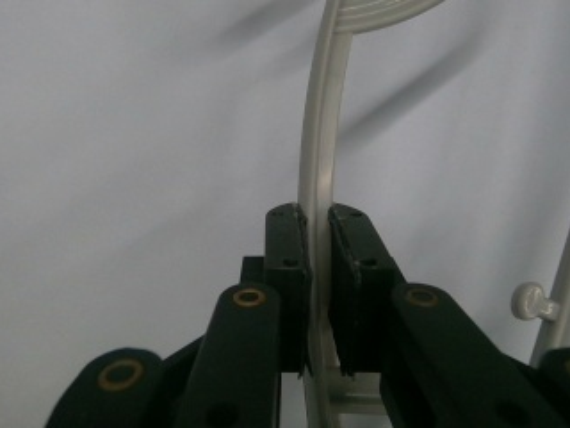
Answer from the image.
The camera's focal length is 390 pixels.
Between the surface at (189, 179) and the surface at (341, 405), the object deeper in the scene is the surface at (189, 179).
The actual distance between the surface at (189, 179) and the surface at (171, 134) is close to 0.02m.
The distance between the lens and the surface at (56, 173) is 0.14m.
From the lens, the surface at (303, 72) is about 0.16m away.
The scene depth at the surface at (382, 282) is 0.07m.
The vector from the surface at (382, 282) to the surface at (303, 72) has a length of 0.12m.
